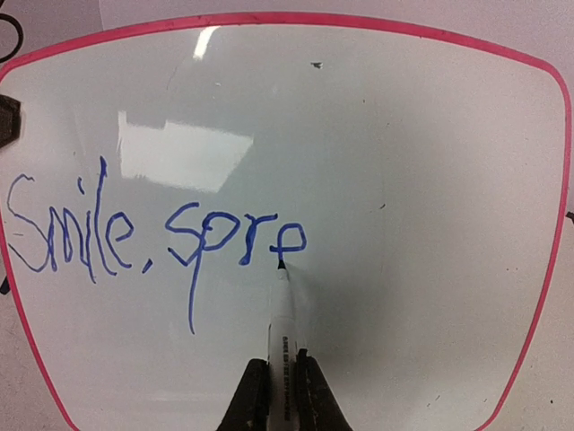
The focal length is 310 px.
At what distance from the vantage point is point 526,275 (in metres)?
0.144

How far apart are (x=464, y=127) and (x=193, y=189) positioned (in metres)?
0.130

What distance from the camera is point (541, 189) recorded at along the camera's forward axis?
13.3cm

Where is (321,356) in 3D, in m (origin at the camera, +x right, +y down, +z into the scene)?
(0.022, 0.073, 0.150)

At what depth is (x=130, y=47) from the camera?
115 mm

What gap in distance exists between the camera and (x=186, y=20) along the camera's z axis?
0.114m

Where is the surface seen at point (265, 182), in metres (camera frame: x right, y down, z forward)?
(-0.006, -0.014, 0.131)

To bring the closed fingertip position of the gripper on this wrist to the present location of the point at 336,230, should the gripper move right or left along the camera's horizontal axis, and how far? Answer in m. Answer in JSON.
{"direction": "right", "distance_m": 0.023}

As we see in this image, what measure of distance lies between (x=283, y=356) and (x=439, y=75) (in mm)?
135

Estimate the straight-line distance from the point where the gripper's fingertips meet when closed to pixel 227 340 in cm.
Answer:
6.2

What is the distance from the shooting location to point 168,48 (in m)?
0.117

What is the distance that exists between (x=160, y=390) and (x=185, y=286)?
7.7 cm

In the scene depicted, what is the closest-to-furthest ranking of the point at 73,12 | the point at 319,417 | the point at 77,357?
1. the point at 319,417
2. the point at 73,12
3. the point at 77,357

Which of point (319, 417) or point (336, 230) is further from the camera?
point (336, 230)

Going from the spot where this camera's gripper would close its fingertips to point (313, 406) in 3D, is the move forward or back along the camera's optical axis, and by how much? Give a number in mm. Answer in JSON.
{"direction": "back", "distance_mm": 29}

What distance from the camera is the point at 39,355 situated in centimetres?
15.4

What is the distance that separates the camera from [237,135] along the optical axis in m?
0.126

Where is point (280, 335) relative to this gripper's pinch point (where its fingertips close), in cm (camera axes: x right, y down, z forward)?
(-0.2, -0.9, 1.0)

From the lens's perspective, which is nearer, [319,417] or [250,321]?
[319,417]

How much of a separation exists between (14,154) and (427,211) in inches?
8.57

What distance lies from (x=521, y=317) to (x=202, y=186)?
205 millimetres

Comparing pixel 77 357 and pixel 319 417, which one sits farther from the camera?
pixel 77 357

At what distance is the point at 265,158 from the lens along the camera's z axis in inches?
5.07

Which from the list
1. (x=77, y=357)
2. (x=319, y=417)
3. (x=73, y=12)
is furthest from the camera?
(x=77, y=357)

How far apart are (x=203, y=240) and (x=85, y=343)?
10.6cm

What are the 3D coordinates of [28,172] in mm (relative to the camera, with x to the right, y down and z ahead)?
(-135, -24, 127)

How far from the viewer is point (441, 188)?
5.21 inches
